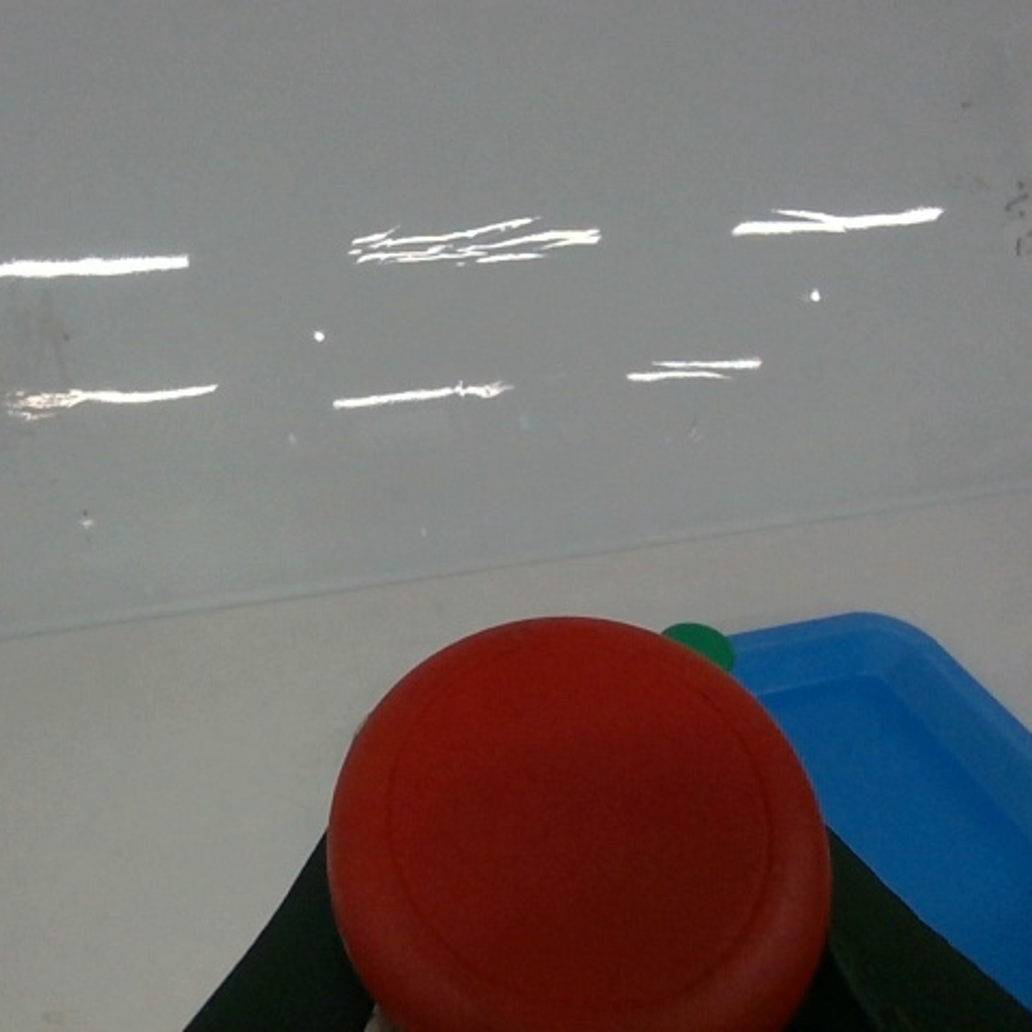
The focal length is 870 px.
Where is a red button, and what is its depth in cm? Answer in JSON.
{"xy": [581, 828], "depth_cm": 6.6}
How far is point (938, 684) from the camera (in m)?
0.49
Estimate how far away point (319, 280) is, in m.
0.55
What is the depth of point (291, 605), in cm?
56.8
